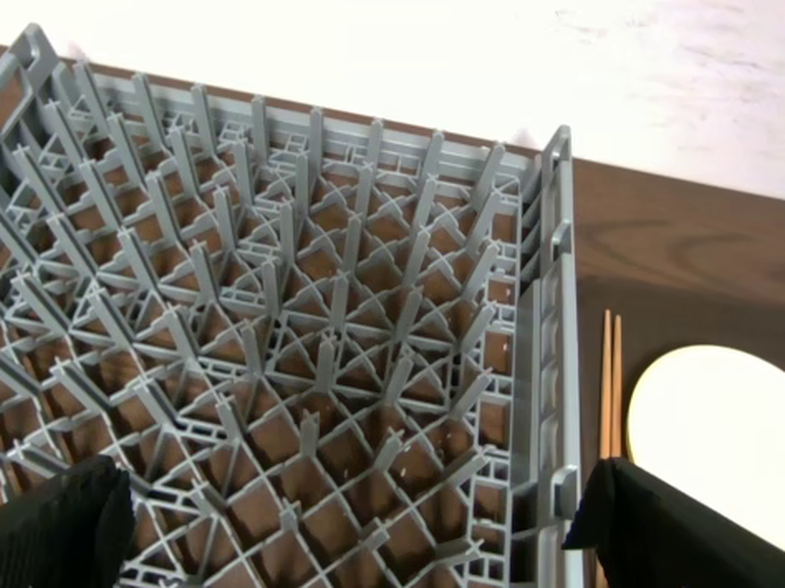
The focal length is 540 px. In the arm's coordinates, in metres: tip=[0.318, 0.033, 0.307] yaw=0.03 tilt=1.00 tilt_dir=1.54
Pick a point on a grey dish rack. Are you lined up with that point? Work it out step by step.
Grey dish rack: pixel (226, 290)
Going straight down, the gripper lands at: (304, 585)
Error right in the image: about -0.077 m
Error up in the image: about 0.221 m
Image right, in the arm's axes = (cos(yaw), sin(yaw)) = (cos(0.03), sin(0.03)) = (1.000, 0.030)
Image up, in the arm's axes = (-sin(yaw), cos(yaw)) = (-0.030, 1.000)
Move = error right * image right + error up * image up = -0.077 * (1.000, 0.030) + 0.221 * (-0.030, 1.000) = (-0.084, 0.219) m
Goal = tip + move = (0.318, 0.033) + (-0.084, 0.219) = (0.234, 0.252) m
Distance to move = sqrt((-0.084)^2 + 0.219^2) = 0.235 m
Lined up (within 0.02 m)? 0.235 >= 0.02, so no
